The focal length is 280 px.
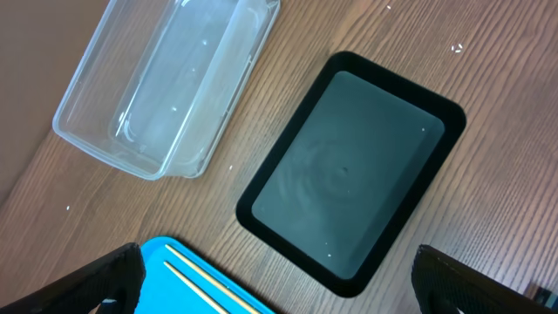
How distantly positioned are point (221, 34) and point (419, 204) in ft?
1.267

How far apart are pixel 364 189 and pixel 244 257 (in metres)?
0.193

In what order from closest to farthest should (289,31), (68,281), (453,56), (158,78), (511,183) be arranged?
1. (68,281)
2. (511,183)
3. (453,56)
4. (289,31)
5. (158,78)

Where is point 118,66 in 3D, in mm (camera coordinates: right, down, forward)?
(-246, -138, 436)

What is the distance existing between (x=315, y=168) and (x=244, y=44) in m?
0.207

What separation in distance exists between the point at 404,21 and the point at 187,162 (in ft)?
1.197

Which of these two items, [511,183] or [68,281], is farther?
[511,183]

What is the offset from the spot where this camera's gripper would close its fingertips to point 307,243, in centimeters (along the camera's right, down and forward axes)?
(4.2, 8.5, 29.0)

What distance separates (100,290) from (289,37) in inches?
16.77

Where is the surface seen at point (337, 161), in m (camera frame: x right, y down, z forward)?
(0.084, 0.008, 0.390)

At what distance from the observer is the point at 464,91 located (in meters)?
0.370

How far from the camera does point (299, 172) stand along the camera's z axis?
1.309 ft

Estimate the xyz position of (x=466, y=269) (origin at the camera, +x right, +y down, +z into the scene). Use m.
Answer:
(0.049, 0.030, 0.073)

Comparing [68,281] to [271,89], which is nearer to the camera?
[68,281]

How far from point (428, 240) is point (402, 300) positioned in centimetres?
8.2

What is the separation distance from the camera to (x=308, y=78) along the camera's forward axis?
418 mm

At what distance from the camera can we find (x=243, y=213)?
40.7 cm

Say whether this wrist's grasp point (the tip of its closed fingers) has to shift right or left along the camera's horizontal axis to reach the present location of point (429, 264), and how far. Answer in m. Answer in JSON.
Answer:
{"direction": "right", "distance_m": 0.046}

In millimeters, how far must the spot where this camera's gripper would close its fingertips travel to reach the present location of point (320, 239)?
303

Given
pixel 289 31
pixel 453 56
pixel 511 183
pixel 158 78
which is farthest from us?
pixel 158 78

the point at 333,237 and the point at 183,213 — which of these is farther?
the point at 183,213

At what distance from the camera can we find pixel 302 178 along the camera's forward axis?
15.62 inches

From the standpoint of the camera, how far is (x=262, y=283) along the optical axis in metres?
0.390

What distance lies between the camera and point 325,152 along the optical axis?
1.297 feet

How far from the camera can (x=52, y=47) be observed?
17.58 inches

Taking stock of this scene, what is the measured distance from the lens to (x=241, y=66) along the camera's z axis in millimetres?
423

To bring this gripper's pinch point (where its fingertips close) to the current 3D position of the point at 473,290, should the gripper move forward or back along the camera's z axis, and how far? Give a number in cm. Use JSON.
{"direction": "back", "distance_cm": 2.9}
